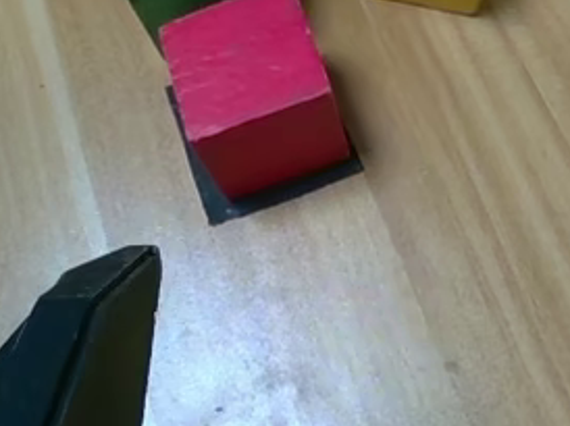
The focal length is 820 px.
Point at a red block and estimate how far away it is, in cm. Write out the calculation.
Position in the image: (250, 82)
Edges: (219, 5), (286, 182)
Size in pixels = √((286 - 219)² + (182 - 5)²) = 189 px
Real size ≈ 5.4 cm
Depth = focal length × real size / size in pixels = 820 × 5.4 / 189 = 23.4 cm
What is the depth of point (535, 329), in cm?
22.0
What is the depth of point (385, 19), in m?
0.26
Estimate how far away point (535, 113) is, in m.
0.24
